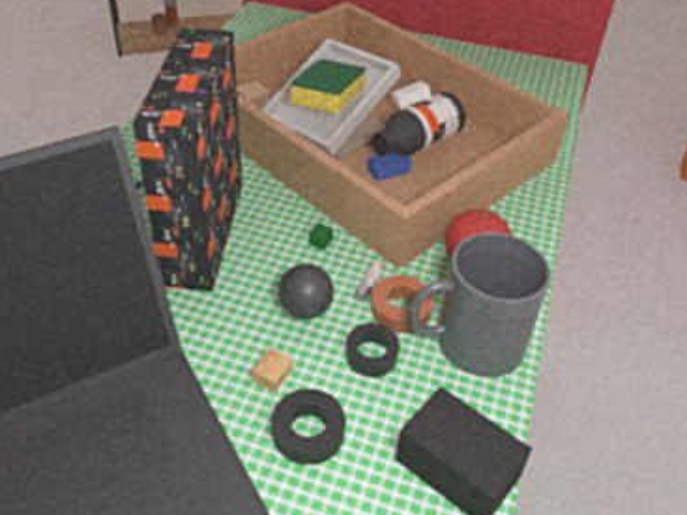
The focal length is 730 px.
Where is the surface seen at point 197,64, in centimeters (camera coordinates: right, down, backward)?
(-14.1, -18.6, -69.3)

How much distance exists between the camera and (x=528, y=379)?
2.324ft

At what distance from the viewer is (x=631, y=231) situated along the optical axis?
192.5cm

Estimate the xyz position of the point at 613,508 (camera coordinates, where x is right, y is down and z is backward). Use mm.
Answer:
(491, 455, -1380)

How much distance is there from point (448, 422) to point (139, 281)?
0.30m

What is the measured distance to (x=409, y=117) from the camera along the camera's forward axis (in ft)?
2.87

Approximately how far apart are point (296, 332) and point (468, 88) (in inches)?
17.77

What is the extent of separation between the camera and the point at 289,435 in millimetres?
631

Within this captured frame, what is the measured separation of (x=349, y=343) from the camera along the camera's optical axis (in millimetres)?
704

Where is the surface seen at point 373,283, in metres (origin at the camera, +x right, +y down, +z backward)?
(0.031, 0.027, -0.773)

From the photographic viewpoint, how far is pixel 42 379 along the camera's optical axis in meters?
0.64

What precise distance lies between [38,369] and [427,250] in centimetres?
42.1

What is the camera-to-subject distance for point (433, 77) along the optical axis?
1.03 m

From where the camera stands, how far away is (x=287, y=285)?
71.4 centimetres

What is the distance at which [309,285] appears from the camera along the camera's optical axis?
2.326 ft
